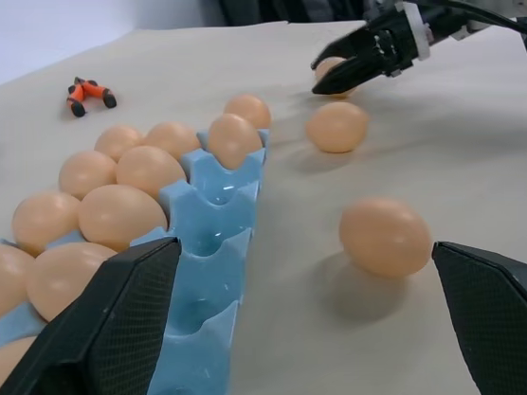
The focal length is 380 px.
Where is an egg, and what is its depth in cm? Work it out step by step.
Location: (386, 237)
Opposite edges: (339, 237), (430, 237)
Apparent size = 430 - 339 = 91 px
Actual size ≈ 4.0 cm
Distance = focal length * actual size / apparent size = 380 * 4.0 / 91 = 16.7 cm
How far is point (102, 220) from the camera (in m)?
0.169
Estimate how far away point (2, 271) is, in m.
0.152
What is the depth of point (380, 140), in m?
0.291
